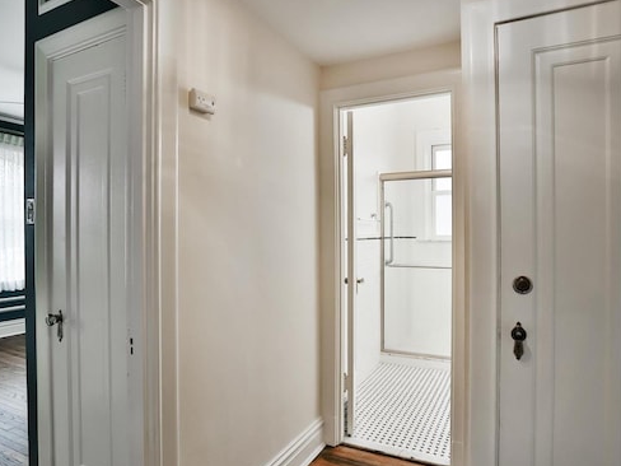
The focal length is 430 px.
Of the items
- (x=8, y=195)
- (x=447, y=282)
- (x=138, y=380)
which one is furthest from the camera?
(x=8, y=195)

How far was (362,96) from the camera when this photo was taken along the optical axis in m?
2.63

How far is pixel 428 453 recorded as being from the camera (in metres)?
2.54

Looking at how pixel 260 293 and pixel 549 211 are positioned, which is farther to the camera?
pixel 260 293

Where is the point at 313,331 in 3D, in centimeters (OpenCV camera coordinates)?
(2, 61, 266)

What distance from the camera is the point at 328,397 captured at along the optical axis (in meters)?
2.72

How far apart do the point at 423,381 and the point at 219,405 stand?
2.50 m

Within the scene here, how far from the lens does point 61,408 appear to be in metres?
1.78

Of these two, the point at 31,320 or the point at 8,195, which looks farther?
the point at 8,195

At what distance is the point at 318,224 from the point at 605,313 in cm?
158

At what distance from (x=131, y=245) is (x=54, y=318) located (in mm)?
655

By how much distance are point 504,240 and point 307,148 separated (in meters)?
1.34

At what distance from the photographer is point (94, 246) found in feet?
5.46

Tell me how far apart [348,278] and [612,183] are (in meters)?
1.60

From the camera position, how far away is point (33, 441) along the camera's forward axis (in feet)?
6.29

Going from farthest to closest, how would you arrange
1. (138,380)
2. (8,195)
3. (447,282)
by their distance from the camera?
(8,195) → (447,282) → (138,380)

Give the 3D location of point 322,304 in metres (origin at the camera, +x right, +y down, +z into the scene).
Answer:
(0.07, 0.46, 2.74)

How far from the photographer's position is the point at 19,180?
206 inches

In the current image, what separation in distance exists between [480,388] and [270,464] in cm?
113

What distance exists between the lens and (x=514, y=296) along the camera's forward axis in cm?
161

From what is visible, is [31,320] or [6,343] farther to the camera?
[6,343]

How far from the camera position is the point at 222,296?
5.94ft

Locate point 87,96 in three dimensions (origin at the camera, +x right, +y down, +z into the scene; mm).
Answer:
(-895, -547, 1687)
